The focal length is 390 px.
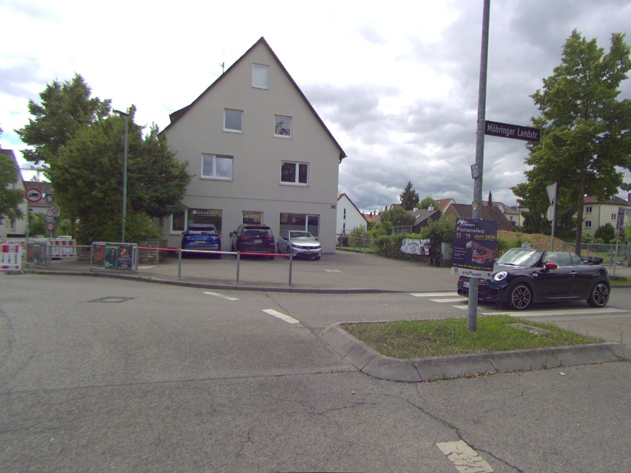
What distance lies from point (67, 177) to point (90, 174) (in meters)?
1.08

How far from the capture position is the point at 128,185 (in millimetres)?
17222

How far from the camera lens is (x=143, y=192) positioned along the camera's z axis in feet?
57.5

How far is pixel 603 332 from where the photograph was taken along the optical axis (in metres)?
6.45

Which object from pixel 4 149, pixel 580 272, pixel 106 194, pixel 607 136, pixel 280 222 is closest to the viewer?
pixel 580 272

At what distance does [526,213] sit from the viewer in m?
79.0

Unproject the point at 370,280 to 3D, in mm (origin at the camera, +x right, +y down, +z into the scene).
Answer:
(1770, 1372, 12519)

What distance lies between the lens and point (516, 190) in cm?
1639

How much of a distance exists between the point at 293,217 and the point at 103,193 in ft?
48.3

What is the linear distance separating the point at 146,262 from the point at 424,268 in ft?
38.0

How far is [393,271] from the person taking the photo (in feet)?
50.6

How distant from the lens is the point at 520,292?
9.01 metres

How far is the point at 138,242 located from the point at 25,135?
1580 cm

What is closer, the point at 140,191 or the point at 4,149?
the point at 140,191

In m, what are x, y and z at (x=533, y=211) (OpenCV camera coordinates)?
(44.30, -4.98, 78.42)

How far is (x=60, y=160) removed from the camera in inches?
662

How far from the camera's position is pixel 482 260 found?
223 inches

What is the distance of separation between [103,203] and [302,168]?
15.7 meters

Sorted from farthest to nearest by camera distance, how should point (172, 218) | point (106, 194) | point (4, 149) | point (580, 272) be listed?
1. point (4, 149)
2. point (172, 218)
3. point (106, 194)
4. point (580, 272)

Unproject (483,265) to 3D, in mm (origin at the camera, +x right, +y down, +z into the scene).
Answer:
(2475, 407, 5689)

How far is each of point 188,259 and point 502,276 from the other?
12.7m

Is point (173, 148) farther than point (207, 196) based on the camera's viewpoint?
No

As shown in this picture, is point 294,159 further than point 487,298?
Yes
